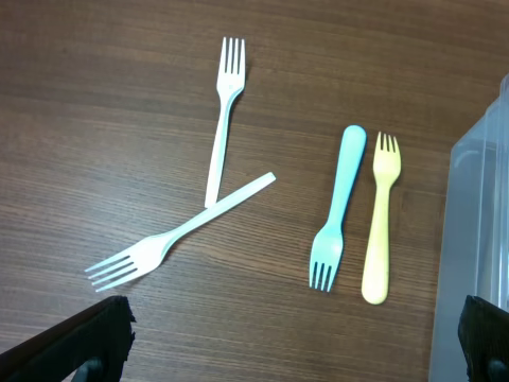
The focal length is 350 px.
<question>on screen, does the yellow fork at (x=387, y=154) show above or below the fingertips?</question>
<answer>above</answer>
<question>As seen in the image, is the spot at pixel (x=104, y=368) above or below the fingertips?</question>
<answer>below</answer>
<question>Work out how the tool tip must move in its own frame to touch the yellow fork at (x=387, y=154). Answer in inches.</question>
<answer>right 3.3 inches / down 1.5 inches / forward 9.3 inches</answer>
